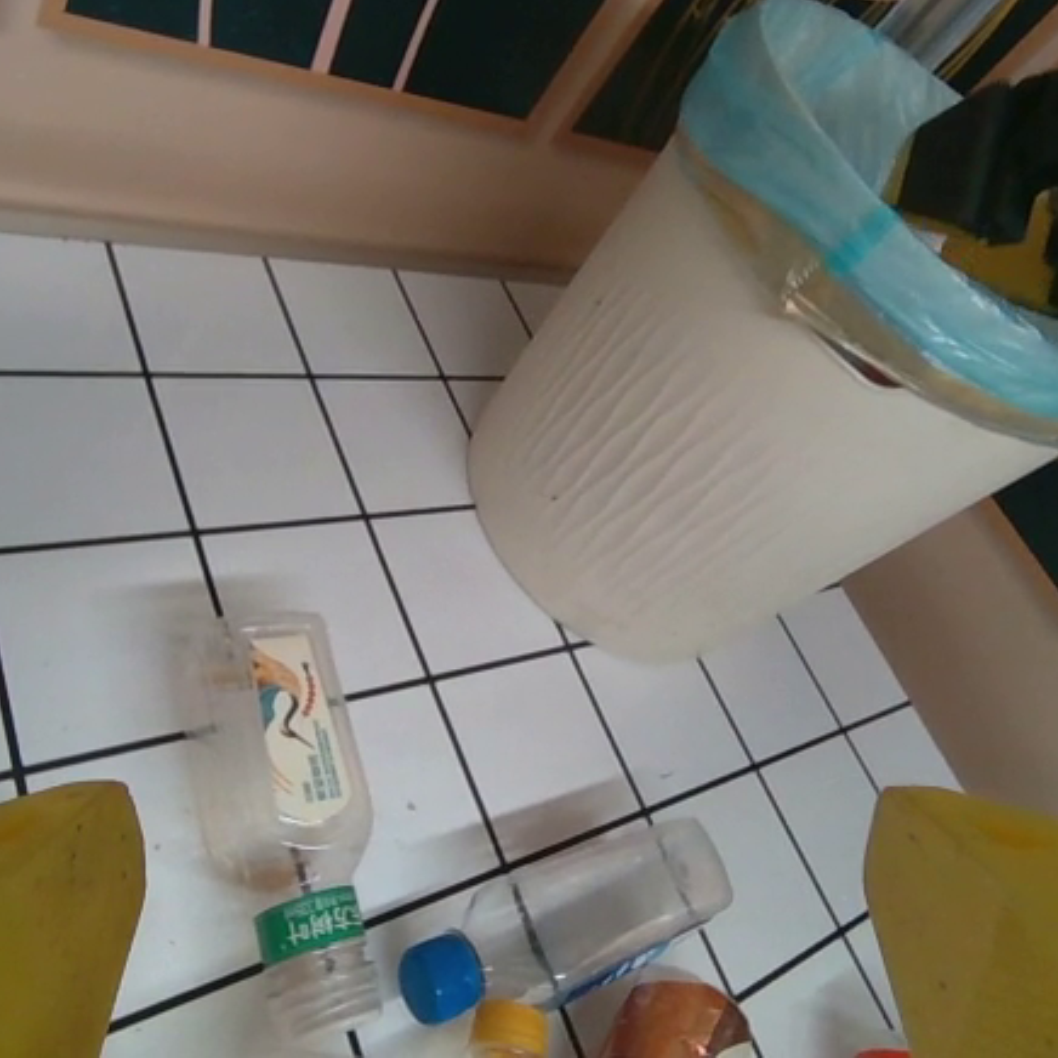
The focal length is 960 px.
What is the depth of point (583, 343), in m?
0.504
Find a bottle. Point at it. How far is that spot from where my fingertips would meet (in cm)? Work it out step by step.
Where the fingertips would meet: pixel (504, 830), depth ≈ 9.4 cm
Bottle: pixel (556, 930), depth ≈ 41.4 cm
Ahead = object depth − fingertip depth = 41.4 − 9.4 = 32.0 cm
Right of the fingertips ≈ 2.7 cm
Down from the fingertips ≈ 16.1 cm
Distance = √(ahead² + right² + down²) = √(32.0² + 2.7² + 16.1²) = 35.9 cm
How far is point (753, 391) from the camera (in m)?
0.428
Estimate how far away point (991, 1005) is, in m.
0.072
